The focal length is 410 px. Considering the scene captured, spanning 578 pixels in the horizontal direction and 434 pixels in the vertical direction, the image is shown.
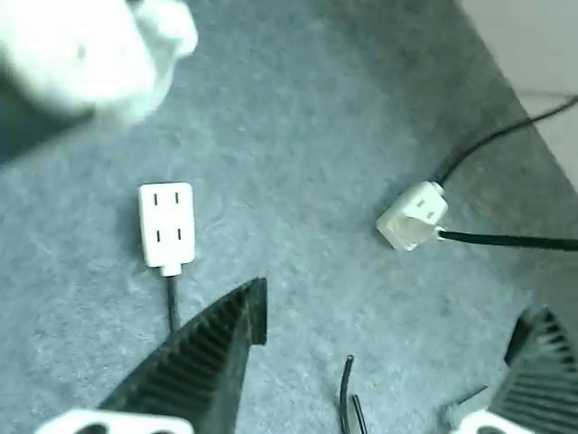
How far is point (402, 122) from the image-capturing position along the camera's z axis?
1.025 feet

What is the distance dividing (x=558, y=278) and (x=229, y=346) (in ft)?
1.182

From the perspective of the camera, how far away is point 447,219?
0.325m

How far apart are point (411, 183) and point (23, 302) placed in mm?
269

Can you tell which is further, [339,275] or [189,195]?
[339,275]

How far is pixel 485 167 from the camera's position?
13.26 inches

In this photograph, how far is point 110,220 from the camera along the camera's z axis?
24.9 cm

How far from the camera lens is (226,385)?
88 millimetres

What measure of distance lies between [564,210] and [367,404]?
0.243m

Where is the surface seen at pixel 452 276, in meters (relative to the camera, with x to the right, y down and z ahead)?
(0.121, 0.047, 0.326)

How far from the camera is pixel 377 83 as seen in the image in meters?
0.305

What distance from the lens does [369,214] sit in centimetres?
30.4

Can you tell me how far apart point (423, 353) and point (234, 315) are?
25.2 centimetres

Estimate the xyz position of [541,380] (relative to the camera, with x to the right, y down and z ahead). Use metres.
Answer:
(0.051, 0.034, 0.086)

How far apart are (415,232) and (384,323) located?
0.076 m

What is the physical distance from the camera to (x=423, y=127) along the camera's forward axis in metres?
0.318

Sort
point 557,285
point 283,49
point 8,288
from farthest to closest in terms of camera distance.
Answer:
point 557,285
point 283,49
point 8,288

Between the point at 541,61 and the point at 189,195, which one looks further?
the point at 541,61

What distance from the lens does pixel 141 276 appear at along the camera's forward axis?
10.02 inches

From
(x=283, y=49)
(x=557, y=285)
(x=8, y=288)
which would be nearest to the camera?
(x=8, y=288)

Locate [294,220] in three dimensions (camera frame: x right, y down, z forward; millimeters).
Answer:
(-4, 2, 286)

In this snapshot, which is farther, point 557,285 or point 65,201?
point 557,285

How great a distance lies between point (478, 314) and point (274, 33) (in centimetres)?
26.7
